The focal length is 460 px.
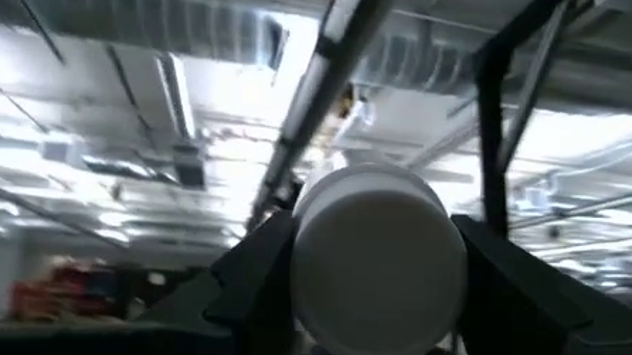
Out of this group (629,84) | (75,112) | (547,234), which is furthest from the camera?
(547,234)

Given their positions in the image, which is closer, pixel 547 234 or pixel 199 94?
pixel 199 94

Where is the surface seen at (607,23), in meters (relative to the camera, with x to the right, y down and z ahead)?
(1.517, -0.804, 2.276)

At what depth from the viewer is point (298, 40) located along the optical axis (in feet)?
7.787

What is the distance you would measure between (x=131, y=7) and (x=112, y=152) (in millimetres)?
2712

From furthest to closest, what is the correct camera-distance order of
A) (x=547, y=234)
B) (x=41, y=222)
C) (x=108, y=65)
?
(x=41, y=222), (x=547, y=234), (x=108, y=65)

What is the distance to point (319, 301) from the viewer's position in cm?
8.7

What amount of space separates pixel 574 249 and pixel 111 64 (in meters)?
4.717

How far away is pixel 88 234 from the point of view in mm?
5659

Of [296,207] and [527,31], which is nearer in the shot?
[296,207]

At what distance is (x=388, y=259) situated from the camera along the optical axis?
86 millimetres

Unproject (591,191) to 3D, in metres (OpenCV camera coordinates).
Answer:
(2.396, 0.124, 3.867)

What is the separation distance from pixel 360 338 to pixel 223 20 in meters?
2.368

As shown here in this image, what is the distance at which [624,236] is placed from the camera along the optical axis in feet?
14.648

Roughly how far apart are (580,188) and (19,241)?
5873 mm

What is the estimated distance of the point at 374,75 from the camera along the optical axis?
2.384m

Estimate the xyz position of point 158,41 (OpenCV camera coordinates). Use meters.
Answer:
(-0.807, -0.698, 2.354)

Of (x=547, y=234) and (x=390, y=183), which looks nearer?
(x=390, y=183)

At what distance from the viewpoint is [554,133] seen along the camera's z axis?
3180 mm

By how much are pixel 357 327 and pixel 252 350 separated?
2.6 cm

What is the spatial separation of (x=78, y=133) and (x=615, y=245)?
5376 millimetres

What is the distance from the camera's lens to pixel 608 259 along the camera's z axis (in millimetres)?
4804

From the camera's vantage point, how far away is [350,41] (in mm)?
1822
